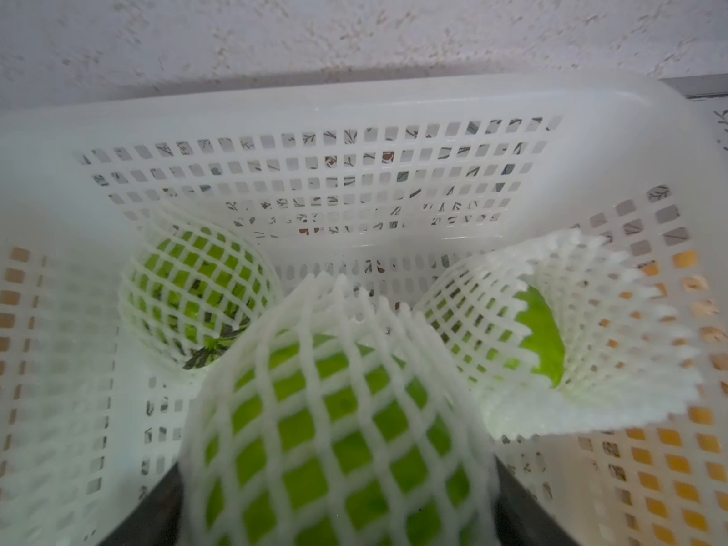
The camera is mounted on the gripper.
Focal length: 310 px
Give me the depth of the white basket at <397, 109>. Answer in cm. 14 cm
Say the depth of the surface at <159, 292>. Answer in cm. 14 cm
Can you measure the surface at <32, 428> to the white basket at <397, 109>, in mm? 231 mm
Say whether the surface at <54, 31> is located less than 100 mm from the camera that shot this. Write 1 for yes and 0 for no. 0
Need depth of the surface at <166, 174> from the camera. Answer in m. 0.15 m
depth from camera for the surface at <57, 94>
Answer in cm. 24 cm
